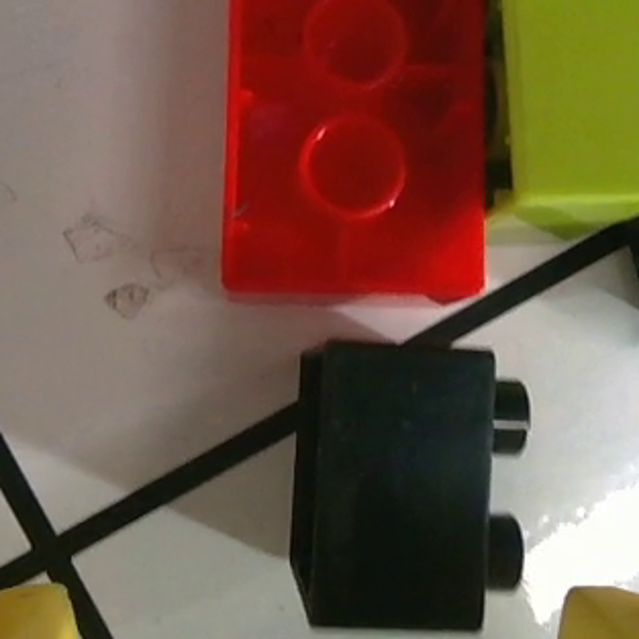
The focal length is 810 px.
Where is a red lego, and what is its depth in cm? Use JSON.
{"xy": [358, 9], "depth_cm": 10.0}
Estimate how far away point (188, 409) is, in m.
0.117
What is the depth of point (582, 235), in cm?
12.2
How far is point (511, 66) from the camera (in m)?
0.092
